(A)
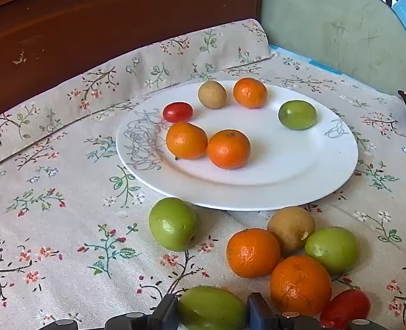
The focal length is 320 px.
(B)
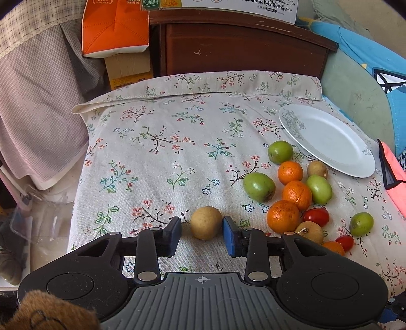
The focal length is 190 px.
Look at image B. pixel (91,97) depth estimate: 16.6 inches
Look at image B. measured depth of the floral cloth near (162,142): 9.6 inches
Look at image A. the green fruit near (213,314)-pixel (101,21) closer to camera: The green fruit near (213,314)
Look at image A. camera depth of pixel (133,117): 11.5 inches
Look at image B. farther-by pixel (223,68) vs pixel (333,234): 8.1 inches
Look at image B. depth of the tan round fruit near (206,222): 5.9 inches
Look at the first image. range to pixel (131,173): 9.7 inches
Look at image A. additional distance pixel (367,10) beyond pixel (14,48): 3.3 inches
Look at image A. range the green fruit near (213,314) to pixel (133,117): 8.1 inches
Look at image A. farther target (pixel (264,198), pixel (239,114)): Pixel (239,114)
